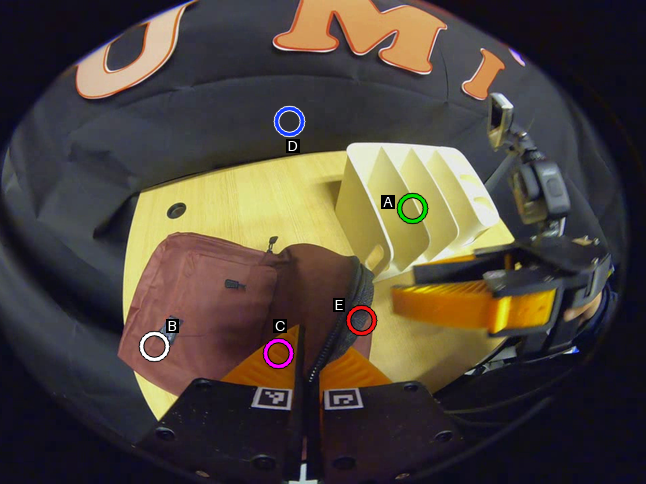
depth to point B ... 225 millimeters
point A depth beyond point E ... 236 millimeters
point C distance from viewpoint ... 100 millimeters
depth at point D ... 430 millimeters
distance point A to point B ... 511 millimeters
